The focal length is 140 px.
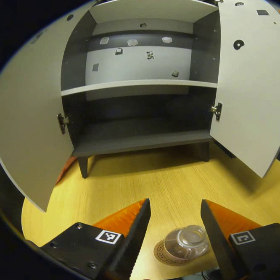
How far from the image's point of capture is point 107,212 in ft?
0.931

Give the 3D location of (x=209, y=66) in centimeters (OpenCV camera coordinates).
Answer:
(22.0, -30.4, 36.5)

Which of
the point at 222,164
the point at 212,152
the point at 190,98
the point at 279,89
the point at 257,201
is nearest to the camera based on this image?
the point at 279,89

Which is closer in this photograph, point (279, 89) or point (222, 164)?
point (279, 89)

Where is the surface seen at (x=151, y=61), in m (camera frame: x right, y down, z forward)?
(0.025, -0.398, 0.507)

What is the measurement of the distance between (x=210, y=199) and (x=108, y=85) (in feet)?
1.342

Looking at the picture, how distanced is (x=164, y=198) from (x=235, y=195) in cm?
19.2

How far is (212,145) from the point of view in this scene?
48.3 cm

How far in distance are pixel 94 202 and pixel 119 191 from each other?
8.1 centimetres

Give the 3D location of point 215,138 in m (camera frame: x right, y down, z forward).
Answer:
(0.209, -0.006, 0.332)

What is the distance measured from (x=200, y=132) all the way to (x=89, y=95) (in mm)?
479

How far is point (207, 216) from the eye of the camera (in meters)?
0.103

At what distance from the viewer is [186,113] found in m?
0.556

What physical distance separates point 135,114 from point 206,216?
52.0 centimetres

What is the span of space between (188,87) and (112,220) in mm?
601

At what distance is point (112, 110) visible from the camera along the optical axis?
1.841ft

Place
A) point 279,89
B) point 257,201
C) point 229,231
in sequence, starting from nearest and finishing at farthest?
point 229,231
point 279,89
point 257,201

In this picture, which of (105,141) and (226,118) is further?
(105,141)

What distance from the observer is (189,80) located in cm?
55.4

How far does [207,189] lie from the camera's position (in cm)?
30.1

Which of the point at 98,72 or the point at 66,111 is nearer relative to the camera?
the point at 66,111

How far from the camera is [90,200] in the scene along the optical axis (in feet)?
1.061

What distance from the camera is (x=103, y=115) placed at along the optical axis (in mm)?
567
